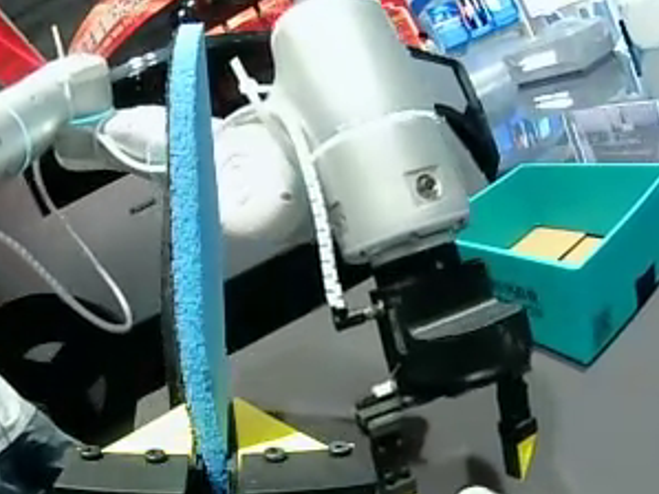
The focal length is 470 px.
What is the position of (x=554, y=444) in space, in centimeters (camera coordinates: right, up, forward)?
(26.0, -21.1, 44.3)

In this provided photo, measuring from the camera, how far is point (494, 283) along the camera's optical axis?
653 mm

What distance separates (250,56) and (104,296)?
162.8 centimetres

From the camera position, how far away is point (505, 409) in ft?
1.05

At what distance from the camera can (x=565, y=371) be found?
0.54m

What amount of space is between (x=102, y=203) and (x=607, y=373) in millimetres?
2470

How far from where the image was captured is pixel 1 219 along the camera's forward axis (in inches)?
83.34

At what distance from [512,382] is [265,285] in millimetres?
2530

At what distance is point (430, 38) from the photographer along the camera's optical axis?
6.62 metres

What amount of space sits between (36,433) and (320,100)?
135.5 centimetres

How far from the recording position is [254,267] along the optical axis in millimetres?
2752

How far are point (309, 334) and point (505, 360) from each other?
750mm

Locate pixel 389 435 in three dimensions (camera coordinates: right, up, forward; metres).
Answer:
(0.044, -0.121, 0.288)

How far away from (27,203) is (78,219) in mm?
312

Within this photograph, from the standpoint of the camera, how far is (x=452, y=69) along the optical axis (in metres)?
3.11

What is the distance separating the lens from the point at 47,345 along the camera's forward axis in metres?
2.29

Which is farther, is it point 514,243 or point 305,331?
point 305,331

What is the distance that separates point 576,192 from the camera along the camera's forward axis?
77.9 centimetres

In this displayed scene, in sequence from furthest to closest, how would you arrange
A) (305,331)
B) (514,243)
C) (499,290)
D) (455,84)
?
(455,84), (305,331), (514,243), (499,290)

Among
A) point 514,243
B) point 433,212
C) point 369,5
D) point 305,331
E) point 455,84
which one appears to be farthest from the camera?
point 455,84

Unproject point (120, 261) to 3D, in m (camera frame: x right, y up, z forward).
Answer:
(-1.152, -0.083, 2.407)

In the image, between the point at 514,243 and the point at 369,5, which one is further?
the point at 514,243

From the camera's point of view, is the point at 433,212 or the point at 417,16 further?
the point at 417,16
